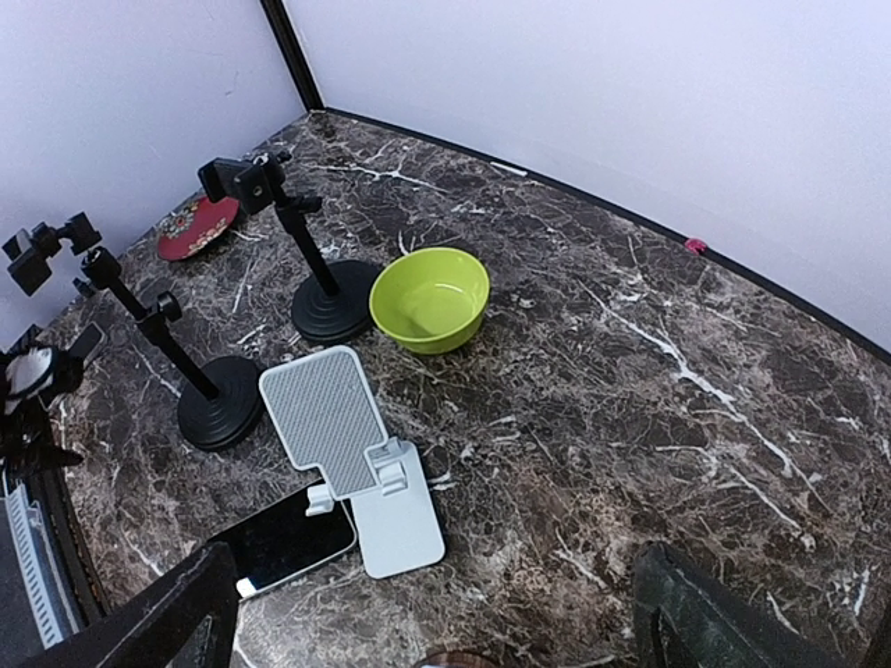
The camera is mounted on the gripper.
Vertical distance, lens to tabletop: 0.375 m
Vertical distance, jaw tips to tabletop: 0.271 m
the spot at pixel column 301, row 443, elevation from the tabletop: 0.127 m
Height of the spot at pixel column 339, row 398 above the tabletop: 0.142 m
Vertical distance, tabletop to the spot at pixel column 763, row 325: 0.000 m
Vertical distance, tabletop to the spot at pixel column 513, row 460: 0.000 m
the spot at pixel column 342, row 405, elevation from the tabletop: 0.138 m
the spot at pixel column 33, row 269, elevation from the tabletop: 0.264 m
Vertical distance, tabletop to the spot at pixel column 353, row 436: 0.122 m
